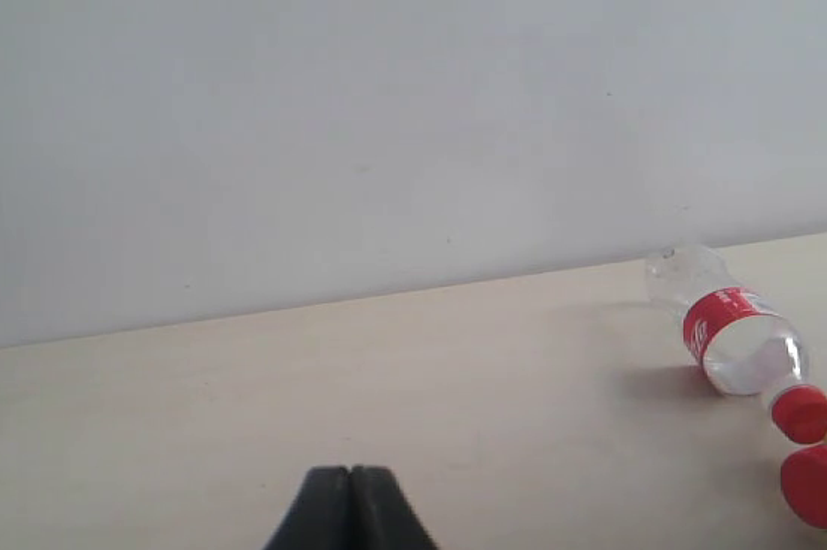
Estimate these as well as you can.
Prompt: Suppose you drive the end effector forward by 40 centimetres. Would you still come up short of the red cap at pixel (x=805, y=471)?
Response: no

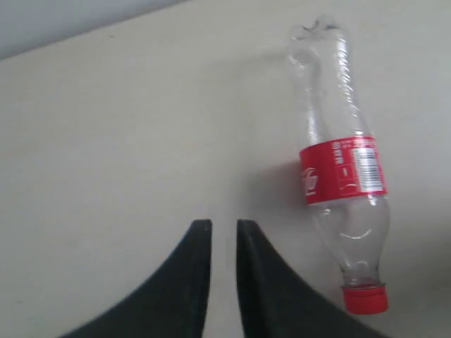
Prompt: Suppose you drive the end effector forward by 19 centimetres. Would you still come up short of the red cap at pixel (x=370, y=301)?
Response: no

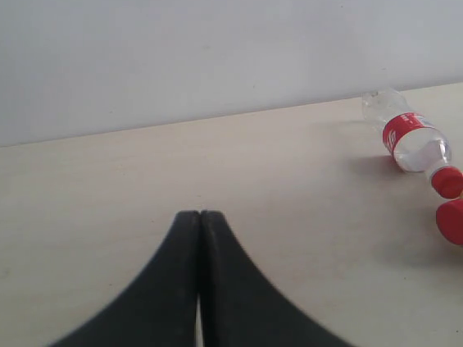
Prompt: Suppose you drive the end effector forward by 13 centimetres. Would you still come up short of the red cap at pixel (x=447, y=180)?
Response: yes

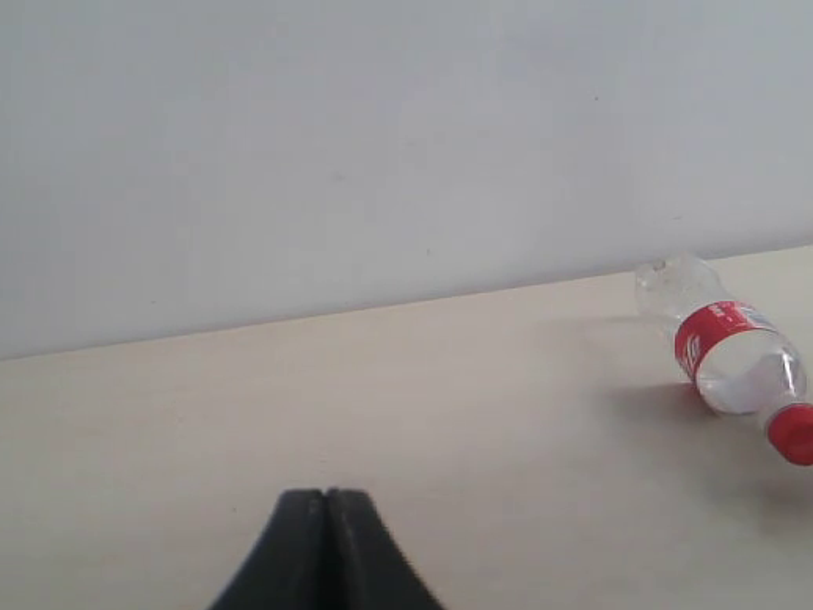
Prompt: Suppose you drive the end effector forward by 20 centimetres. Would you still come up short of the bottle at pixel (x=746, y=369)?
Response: yes

